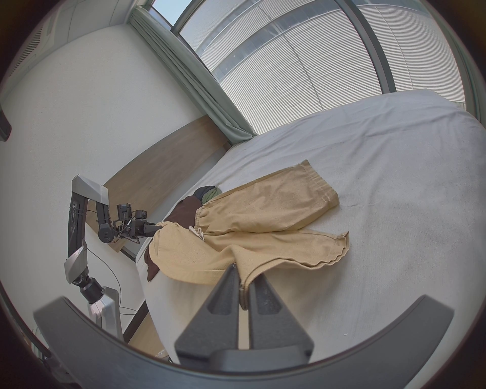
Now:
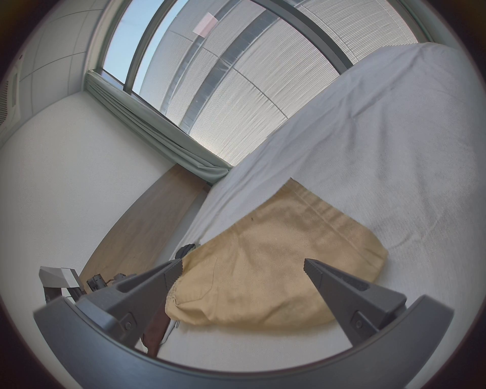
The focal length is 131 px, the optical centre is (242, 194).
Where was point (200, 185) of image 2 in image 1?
[221, 141]
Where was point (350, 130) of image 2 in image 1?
[358, 144]
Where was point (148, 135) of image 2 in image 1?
[186, 81]
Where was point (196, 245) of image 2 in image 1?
[216, 188]
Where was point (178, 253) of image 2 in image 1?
[198, 191]
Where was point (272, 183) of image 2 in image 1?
[292, 159]
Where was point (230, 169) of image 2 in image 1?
[254, 135]
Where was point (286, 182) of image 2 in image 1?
[302, 162]
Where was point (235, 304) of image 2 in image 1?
[256, 217]
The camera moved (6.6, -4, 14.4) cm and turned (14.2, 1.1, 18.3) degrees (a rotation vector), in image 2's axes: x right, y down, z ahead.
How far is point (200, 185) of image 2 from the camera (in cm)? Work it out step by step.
Same point in image 1: (221, 141)
Lens distortion: small
Corrected for the turn = (221, 141) rotated by (-14.2, -1.1, -18.3) degrees = (210, 184)
Shift in x = 210 - 200 = 10 px
Pixels from centre = 210 - 242 = -32 px
Depth = (focal length * move right - pixels from centre * move ahead) / shift = (131 * 6.6 - (-32) * 14.4) / 10 = (864.6 - (-460.8)) / 10 = 1325.4 / 10 = 132.5 cm
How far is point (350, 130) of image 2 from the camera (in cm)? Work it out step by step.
Same point in image 1: (358, 144)
Lens distortion: too large to triangulate
Estimated depth ~ 22.4 cm
